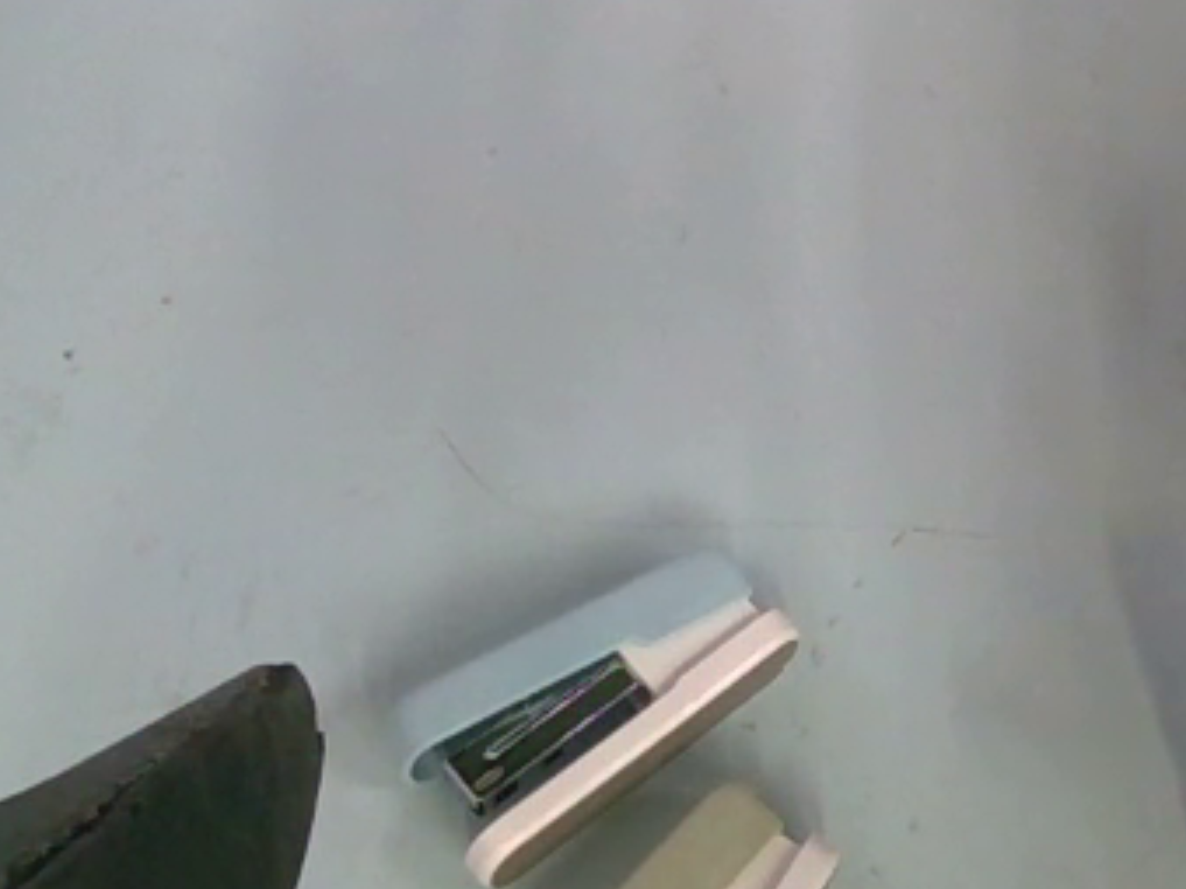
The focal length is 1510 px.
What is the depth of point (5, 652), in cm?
39.1
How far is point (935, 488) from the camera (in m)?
0.463
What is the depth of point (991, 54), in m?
0.559
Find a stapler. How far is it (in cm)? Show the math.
Pixel: (540, 733)
Opposite edges: (458, 789), (760, 605)
Apparent span = √((760 - 458)² + (789 - 605)²) = 354 px
Real span ≈ 9.1 cm
Distance = focal length · real span / apparent span = 1510 · 9.1 / 354 = 38.8 cm
